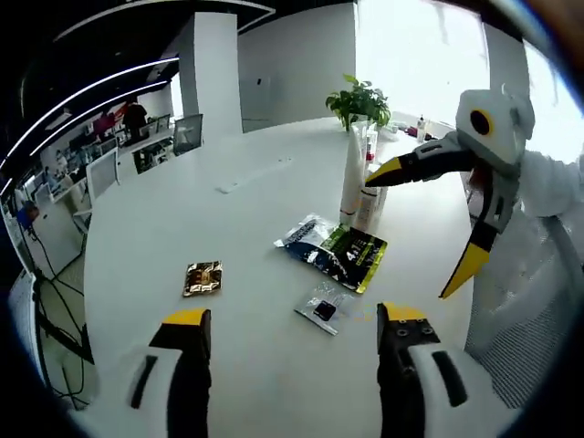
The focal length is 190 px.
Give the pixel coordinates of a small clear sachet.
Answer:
(323,307)

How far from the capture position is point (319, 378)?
15.2cm

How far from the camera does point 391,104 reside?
6.238 feet

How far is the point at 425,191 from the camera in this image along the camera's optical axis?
462mm

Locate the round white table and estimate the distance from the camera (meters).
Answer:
(182,210), 0.413 meters

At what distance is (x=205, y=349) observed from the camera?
0.230 feet

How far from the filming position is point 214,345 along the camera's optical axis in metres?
0.180

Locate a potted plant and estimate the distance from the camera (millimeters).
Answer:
[361, 95], 837 millimeters

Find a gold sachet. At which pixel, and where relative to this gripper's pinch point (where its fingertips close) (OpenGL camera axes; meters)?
(202, 277), offset (-0.140, -0.038, -0.135)

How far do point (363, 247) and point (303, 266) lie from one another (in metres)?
0.105

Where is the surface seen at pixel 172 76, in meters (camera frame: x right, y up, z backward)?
(-3.141, 3.656, -3.113)

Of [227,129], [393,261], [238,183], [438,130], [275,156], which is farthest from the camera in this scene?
[227,129]

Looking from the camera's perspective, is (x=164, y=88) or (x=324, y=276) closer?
(x=324, y=276)

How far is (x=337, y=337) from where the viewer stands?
191 mm

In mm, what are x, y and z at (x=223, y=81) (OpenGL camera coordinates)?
(-1081, 2044, -2174)

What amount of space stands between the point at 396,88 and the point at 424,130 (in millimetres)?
1196

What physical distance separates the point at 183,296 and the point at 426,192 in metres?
0.608

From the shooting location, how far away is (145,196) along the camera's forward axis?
491mm

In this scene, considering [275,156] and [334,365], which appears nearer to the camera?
[334,365]

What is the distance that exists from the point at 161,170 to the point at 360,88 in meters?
1.115

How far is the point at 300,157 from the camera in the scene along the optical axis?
0.660 metres

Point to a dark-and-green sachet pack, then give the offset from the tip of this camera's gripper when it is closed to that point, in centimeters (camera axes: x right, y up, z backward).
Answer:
(336, 248), offset (6.7, 0.4, -17.6)
